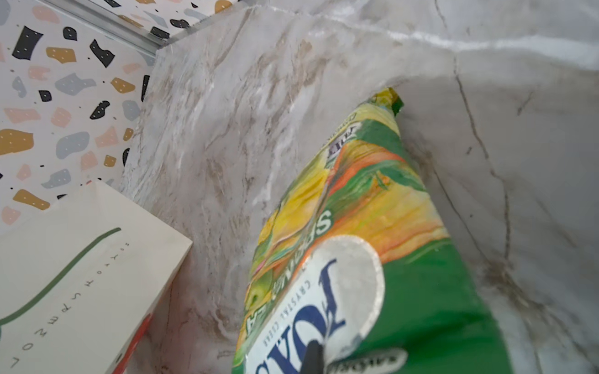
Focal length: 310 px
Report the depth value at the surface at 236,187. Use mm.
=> about 298 millimeters
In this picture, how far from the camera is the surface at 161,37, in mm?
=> about 650 millimeters
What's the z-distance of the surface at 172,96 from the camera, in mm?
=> about 494 millimeters
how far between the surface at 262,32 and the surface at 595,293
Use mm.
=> about 327 millimeters
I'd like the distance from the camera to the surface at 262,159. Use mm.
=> about 276 millimeters
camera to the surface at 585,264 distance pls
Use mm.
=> about 105 millimeters
